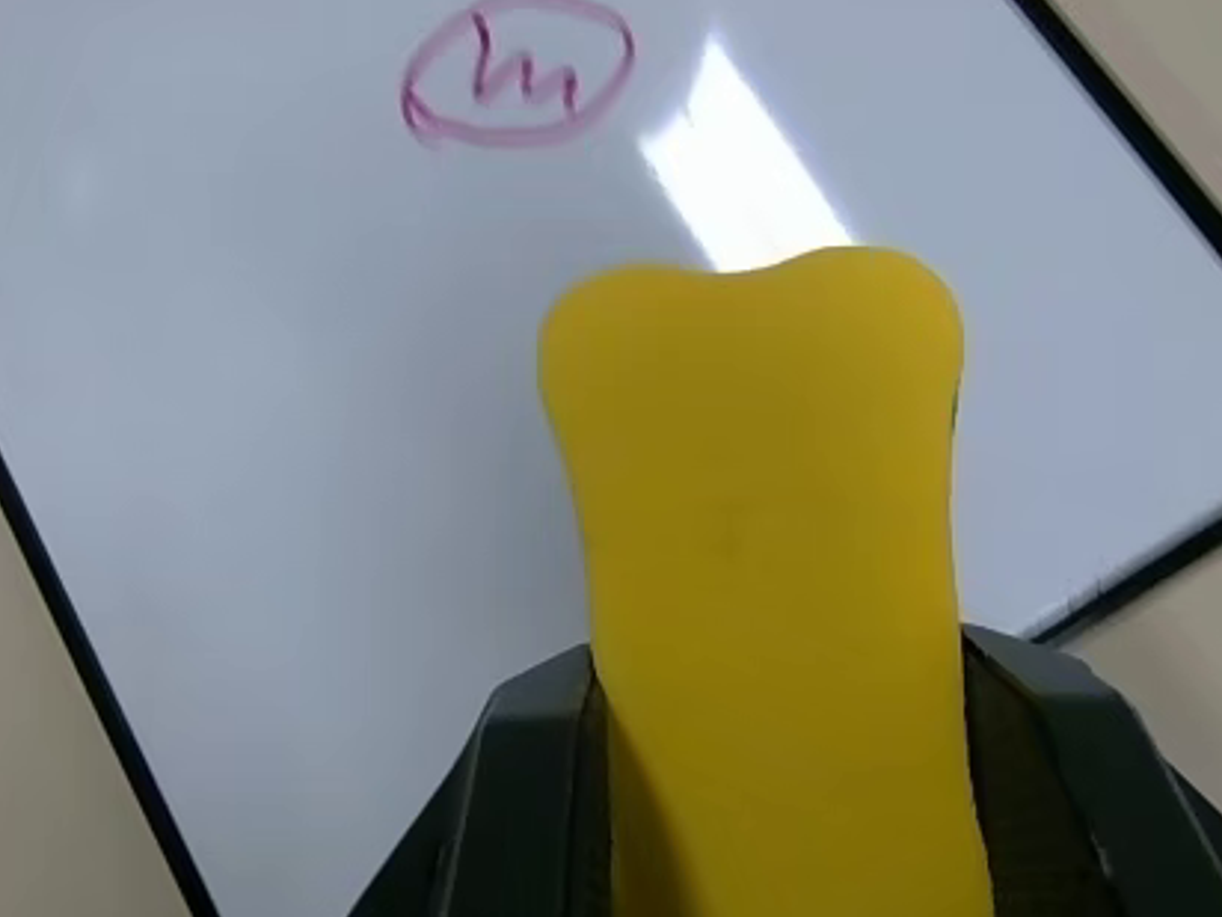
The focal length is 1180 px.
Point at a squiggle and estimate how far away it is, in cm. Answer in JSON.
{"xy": [517, 69], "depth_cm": 19.8}
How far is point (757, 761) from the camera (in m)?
0.089
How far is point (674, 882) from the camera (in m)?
0.088
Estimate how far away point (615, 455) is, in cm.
9.4
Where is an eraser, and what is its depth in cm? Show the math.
Location: (760, 642)
Opposite edges: (594, 663), (958, 640)
Size in pixels = sqrt((958 - 594)^2 + (663 - 640)^2) = 365 px
Physical size: about 2.8 cm
Distance = focal length * physical size / size in pixels = 1180 * 2.8 / 365 = 9.1 cm
